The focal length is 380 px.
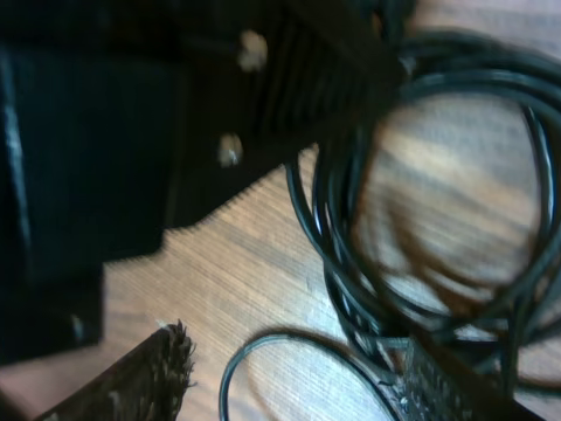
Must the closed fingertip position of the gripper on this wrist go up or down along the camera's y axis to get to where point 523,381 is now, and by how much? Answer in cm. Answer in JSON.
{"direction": "down", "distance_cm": 3.2}

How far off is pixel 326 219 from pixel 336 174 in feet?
0.066

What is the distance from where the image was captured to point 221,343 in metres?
0.221

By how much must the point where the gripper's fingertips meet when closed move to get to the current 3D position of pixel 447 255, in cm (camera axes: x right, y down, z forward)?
(6.1, -1.7, 5.2)

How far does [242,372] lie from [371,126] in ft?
0.506

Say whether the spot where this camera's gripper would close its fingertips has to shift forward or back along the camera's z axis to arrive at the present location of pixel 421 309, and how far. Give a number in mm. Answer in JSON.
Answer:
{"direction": "forward", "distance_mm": 61}

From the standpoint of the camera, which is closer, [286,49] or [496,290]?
[286,49]

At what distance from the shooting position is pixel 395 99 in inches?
5.44

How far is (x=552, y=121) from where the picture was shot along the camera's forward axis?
0.115 meters

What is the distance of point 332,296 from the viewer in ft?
0.567

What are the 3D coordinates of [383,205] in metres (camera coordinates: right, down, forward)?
(0.043, -0.002, 0.155)

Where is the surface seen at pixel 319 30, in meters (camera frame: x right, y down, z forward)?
(0.009, -0.039, 0.081)

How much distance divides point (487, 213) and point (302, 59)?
96mm

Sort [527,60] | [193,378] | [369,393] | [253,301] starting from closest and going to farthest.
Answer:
1. [527,60]
2. [369,393]
3. [253,301]
4. [193,378]

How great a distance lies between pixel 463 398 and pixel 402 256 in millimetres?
96

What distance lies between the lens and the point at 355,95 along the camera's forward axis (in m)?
0.103

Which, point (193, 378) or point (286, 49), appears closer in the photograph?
point (286, 49)

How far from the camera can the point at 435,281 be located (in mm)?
151

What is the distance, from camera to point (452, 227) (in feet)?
0.470

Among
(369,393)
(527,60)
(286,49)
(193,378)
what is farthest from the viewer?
(193,378)

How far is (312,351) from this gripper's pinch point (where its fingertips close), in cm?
10.2

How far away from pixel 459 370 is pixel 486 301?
0.086 m

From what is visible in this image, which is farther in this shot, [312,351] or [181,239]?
[181,239]

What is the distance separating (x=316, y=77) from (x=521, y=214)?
0.308 ft

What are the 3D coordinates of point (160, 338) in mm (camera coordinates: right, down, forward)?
(-26, 28, 83)

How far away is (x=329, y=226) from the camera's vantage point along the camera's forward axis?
0.165 metres

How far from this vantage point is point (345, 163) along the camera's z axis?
155mm
